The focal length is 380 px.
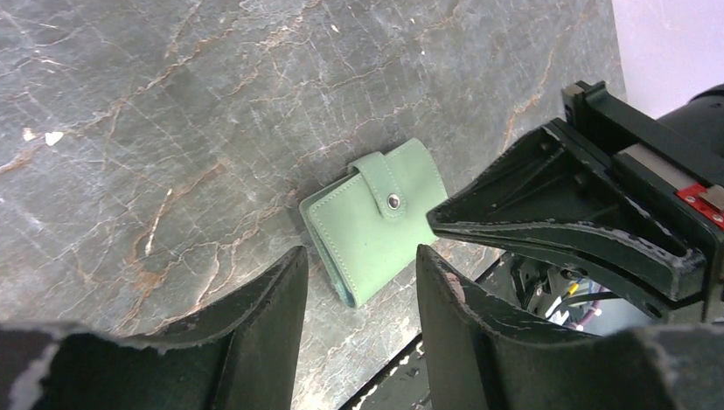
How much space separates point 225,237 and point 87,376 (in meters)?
0.172

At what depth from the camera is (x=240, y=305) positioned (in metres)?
0.088

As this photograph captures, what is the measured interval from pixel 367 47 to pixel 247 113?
0.328 ft

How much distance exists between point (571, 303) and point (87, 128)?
0.472 metres

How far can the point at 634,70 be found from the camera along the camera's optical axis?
0.544m

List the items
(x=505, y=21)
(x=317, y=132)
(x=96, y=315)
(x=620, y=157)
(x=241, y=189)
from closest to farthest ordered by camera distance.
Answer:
(x=620, y=157) < (x=96, y=315) < (x=241, y=189) < (x=317, y=132) < (x=505, y=21)

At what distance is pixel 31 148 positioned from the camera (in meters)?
0.154

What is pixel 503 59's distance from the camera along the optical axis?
13.84 inches

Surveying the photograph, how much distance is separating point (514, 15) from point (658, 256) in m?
0.313

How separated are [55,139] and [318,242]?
0.429ft

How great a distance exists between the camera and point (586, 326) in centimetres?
44.4

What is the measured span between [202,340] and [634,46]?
674 mm

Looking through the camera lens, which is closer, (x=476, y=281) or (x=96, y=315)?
(x=96, y=315)

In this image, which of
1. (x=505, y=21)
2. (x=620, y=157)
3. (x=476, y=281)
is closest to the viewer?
(x=620, y=157)

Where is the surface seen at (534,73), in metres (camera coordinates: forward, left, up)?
(0.385, -0.177, 0.134)

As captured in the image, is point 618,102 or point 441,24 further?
point 441,24

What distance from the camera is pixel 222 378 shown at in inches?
2.34

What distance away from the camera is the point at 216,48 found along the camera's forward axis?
0.197m

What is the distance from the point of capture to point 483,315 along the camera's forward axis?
81 mm

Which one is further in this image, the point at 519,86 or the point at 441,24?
the point at 519,86

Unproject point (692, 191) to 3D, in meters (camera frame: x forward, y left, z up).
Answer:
(0.125, -0.111, 0.005)

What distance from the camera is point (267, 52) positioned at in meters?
0.214

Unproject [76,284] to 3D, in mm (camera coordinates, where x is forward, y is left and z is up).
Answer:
(163, 124, -35)
